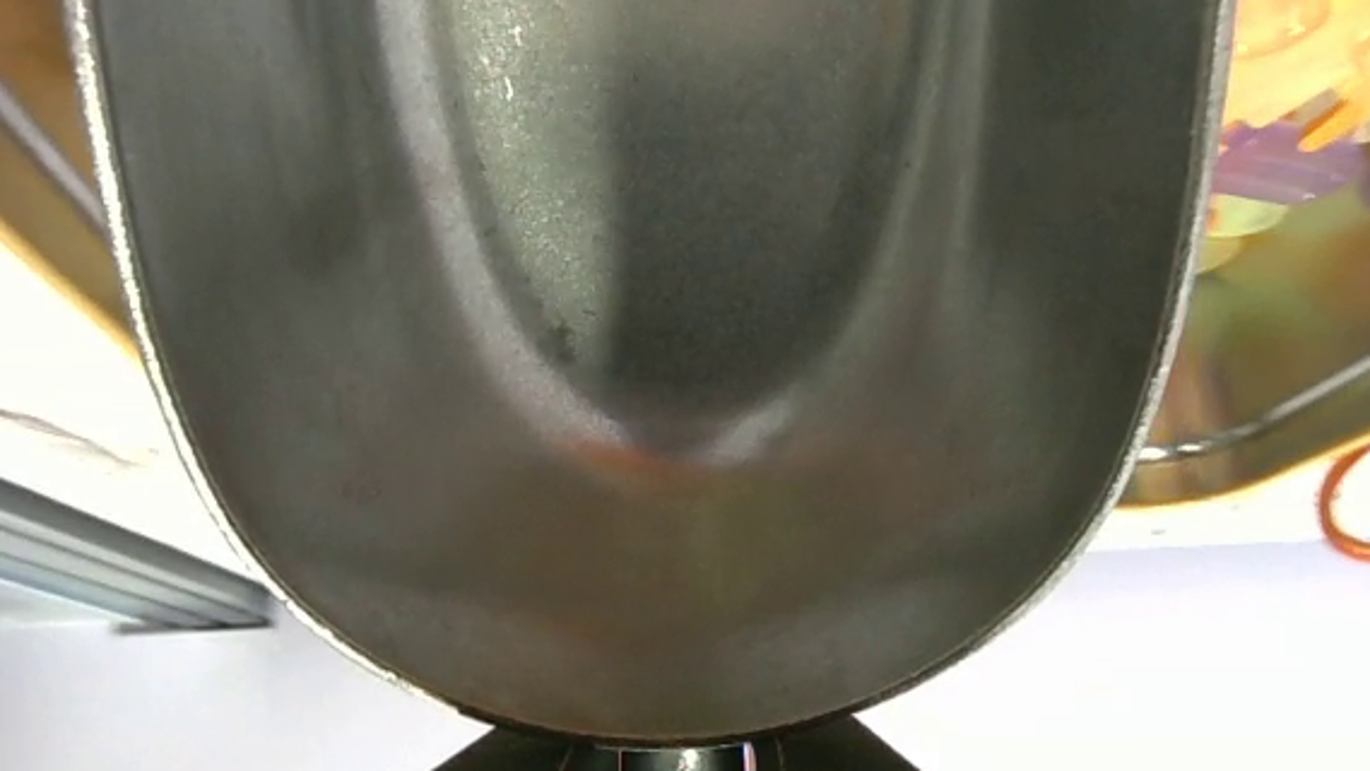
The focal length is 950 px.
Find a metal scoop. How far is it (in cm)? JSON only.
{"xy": [656, 316], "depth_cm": 11.3}
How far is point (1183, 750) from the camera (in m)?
0.543
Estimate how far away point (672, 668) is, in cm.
9.8
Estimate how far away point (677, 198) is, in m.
0.110
